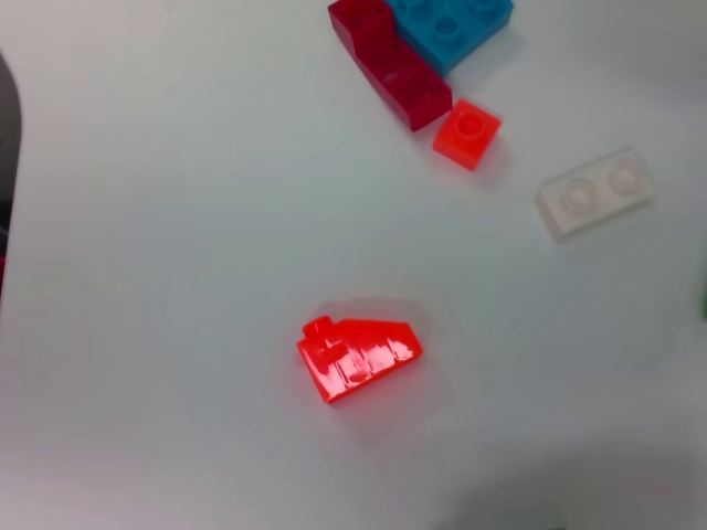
The physical width of the red sloped block at pixel (358, 356) comes out to 0.019 meters.
The estimate for the length of the red sloped block at pixel (358, 356) is 0.030 meters.
The red sloped block at pixel (358, 356) has a depth from the camera of 0.194 meters.
